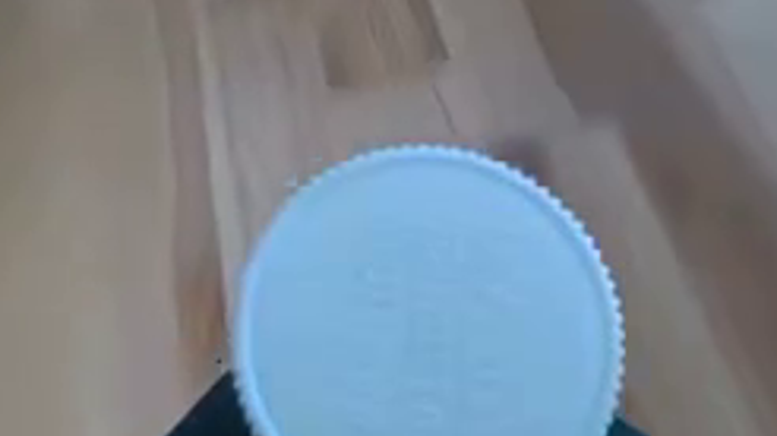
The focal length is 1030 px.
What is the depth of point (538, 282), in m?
0.07
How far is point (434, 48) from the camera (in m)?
0.37
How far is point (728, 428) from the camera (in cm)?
26.3
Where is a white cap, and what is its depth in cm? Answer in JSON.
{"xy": [431, 317], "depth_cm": 6.7}
